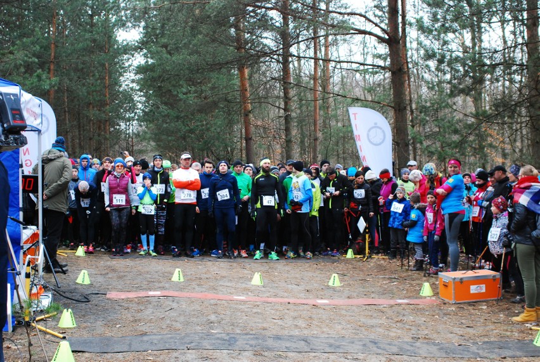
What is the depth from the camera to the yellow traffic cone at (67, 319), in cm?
602.0
